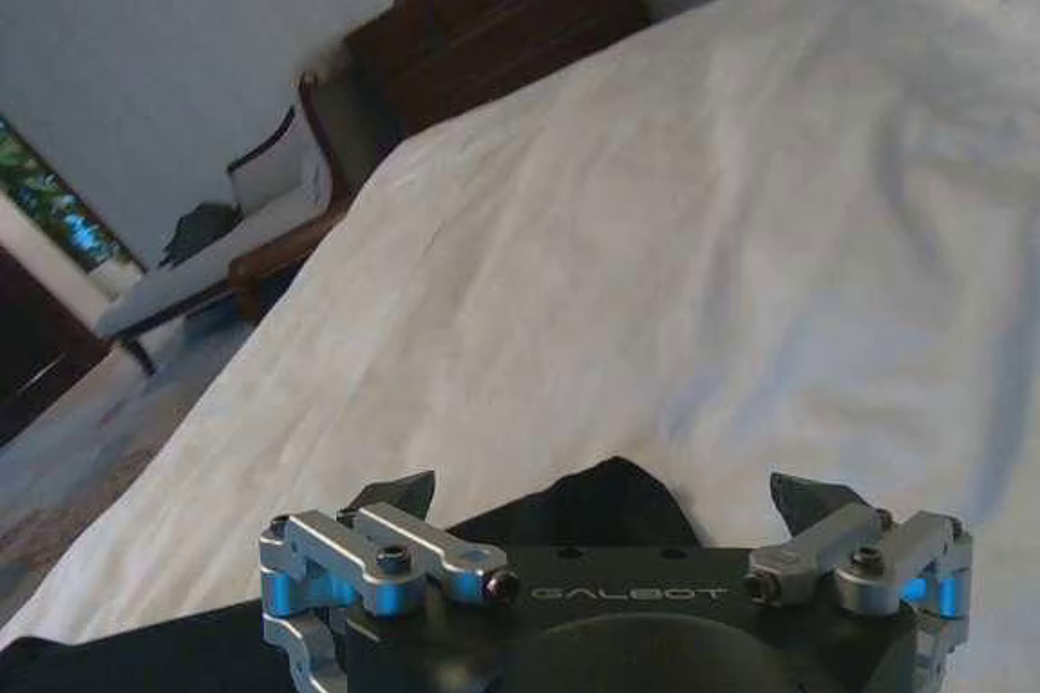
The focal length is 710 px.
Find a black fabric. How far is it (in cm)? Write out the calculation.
Location: (203, 227)
Edge pixels: (165, 250), (231, 206)
Apparent size = sqrt((231 - 165)^2 + (250 - 206)^2) = 79 px
Physical size ≈ 42.0 cm
Depth = focal length * physical size / apparent size = 710 * 42.0 / 79 = 377.5 cm
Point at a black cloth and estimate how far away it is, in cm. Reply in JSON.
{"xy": [199, 681], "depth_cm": 40.7}
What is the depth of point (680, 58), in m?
1.064
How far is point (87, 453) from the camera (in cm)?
322.3
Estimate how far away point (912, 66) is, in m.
0.641
